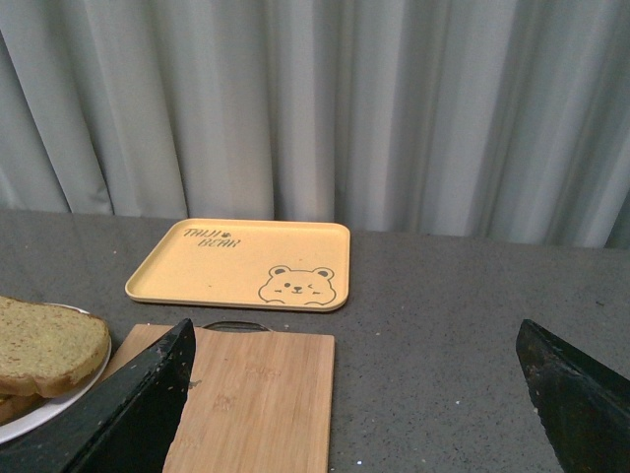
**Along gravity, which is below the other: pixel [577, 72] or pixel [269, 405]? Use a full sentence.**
The one that's lower is pixel [269, 405].

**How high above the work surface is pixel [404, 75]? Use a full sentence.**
Relative to the work surface, the height of pixel [404, 75] is 26.1 centimetres.

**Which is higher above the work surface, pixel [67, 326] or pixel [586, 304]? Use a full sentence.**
The one that's higher is pixel [67, 326].

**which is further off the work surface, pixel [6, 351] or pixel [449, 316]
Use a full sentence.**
Of pixel [6, 351] and pixel [449, 316], pixel [6, 351] is higher.

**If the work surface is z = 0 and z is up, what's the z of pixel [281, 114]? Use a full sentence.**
Pixel [281, 114] is 19.7 centimetres above the work surface.

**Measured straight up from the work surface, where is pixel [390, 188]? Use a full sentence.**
Relative to the work surface, the height of pixel [390, 188] is 8.0 centimetres.

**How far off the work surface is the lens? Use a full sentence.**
The camera is 33.5 centimetres above the work surface.

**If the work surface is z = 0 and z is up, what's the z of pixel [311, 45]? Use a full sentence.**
Relative to the work surface, the height of pixel [311, 45] is 30.1 centimetres.

